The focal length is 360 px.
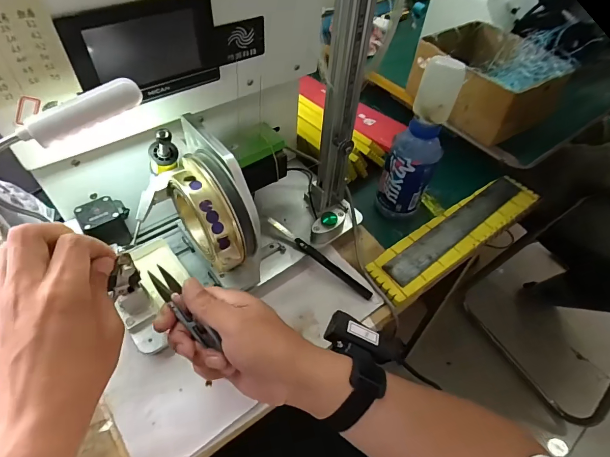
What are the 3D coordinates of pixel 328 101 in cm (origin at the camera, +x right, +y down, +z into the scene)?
(2.7, -15.1, 43.1)

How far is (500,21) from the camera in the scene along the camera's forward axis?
65.9 cm

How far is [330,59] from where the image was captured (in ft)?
1.288

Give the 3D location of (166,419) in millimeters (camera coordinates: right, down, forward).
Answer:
(-145, 199, 381)

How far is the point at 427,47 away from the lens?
0.584 m

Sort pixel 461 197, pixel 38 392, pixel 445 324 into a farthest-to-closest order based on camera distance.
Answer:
pixel 445 324
pixel 461 197
pixel 38 392

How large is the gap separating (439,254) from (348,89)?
0.864ft

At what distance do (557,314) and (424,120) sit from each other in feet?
3.302

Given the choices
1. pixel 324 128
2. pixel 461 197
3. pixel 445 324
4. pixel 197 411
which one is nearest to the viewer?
pixel 197 411

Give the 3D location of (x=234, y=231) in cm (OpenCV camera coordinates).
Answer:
(-6.5, 0.3, 33.8)

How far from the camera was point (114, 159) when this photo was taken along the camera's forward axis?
41.8 centimetres

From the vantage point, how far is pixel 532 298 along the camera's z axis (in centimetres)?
116.7

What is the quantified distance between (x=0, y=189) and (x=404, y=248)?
50.9 centimetres

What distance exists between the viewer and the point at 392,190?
54.3 cm

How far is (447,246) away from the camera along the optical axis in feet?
1.726

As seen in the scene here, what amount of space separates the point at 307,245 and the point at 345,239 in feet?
0.262

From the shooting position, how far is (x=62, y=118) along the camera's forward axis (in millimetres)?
270

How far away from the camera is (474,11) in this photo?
63.0 centimetres

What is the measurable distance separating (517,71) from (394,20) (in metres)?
0.397

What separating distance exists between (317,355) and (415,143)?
0.318m

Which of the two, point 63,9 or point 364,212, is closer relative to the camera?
point 63,9

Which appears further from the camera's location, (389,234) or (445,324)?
(445,324)

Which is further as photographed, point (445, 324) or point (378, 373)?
point (445, 324)
